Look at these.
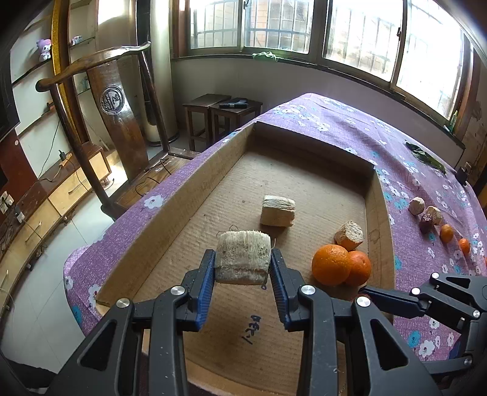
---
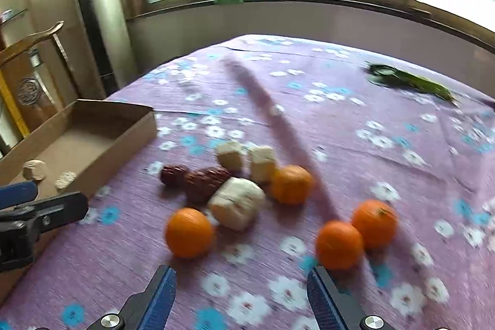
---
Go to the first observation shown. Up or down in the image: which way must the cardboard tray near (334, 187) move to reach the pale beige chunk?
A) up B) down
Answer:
B)
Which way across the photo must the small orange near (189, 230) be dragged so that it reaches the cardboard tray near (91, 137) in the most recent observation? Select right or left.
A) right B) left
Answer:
B)
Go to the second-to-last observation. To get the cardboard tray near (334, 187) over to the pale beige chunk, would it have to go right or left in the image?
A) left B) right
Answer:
A)
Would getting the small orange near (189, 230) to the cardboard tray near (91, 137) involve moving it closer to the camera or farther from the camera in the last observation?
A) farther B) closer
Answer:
A)
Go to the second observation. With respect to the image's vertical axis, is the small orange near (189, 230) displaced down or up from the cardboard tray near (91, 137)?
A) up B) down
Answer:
B)
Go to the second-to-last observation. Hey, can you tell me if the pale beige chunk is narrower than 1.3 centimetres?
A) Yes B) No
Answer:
B)
